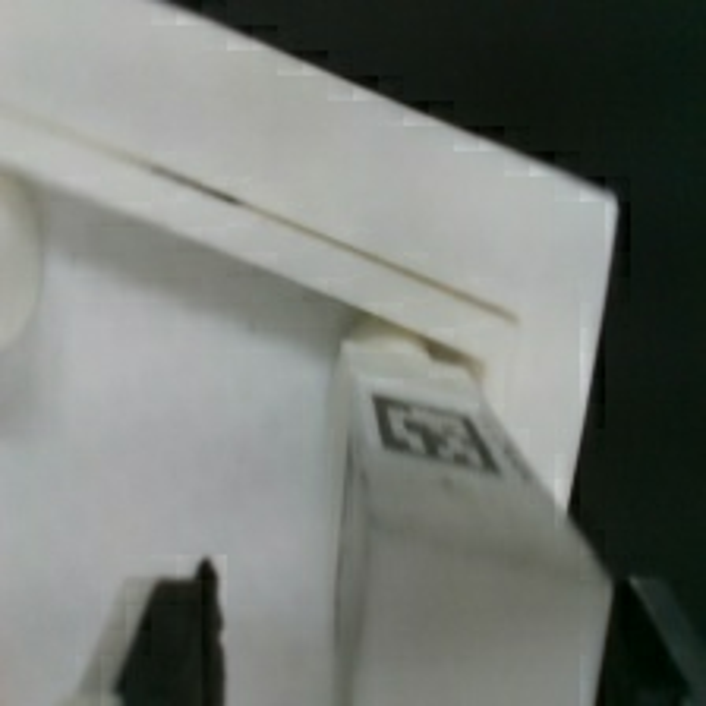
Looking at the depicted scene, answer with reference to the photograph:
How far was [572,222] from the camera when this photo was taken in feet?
0.389

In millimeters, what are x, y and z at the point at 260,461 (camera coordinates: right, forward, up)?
(-29, 148, -19)

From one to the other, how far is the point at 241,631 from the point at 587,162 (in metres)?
0.130

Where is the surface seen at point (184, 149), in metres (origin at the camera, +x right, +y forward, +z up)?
(-0.039, 0.112, 0.025)

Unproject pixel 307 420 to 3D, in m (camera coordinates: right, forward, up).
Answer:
(-0.015, 0.147, -0.012)

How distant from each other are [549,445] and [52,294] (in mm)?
135

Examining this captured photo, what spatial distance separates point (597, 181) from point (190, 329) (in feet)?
0.394

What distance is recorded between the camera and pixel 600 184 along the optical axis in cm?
14.6

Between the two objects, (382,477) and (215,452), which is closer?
(382,477)

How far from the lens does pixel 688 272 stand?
0.151 meters

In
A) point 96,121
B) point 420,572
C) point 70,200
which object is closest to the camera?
point 420,572

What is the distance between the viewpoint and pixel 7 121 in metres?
0.112

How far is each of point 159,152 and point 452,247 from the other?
6.8 cm

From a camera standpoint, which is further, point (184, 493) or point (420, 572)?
point (184, 493)

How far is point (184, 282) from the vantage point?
0.459ft

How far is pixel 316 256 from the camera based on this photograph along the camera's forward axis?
0.116 meters

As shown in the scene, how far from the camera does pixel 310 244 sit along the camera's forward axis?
0.115 m

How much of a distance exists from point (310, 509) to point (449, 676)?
8.7cm

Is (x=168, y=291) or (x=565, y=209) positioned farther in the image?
(x=168, y=291)

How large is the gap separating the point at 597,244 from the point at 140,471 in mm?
128

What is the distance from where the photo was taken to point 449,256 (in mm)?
118

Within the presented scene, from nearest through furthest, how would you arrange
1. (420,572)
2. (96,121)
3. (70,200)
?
1. (420,572)
2. (96,121)
3. (70,200)

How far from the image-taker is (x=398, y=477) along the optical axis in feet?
0.220
